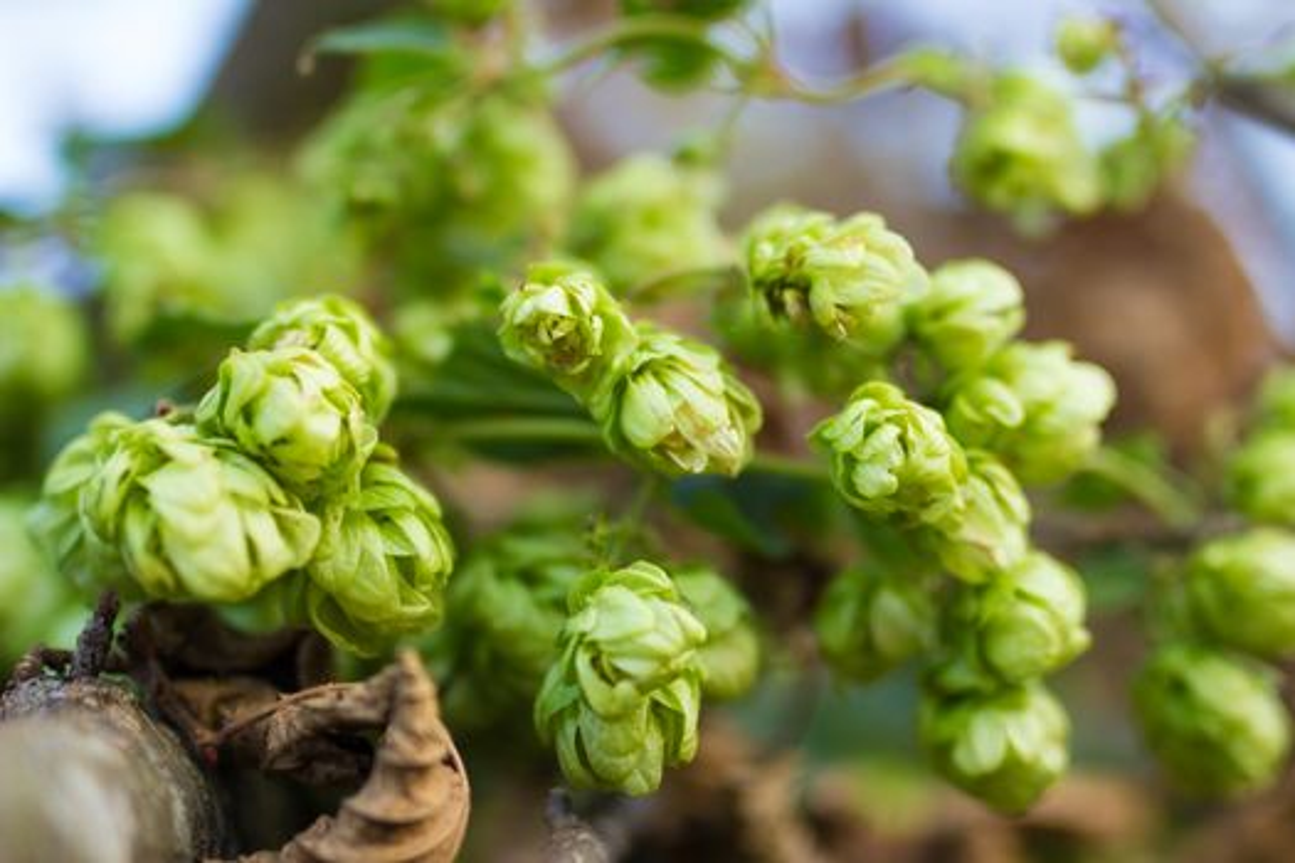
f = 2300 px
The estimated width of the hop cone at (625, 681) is 2.0 centimeters.
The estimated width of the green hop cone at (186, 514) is 2.1 centimeters.
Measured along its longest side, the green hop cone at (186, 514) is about 3.4 centimeters.
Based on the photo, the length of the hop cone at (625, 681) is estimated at 3.0 centimeters.
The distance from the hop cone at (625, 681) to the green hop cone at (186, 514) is 6.0 centimeters.
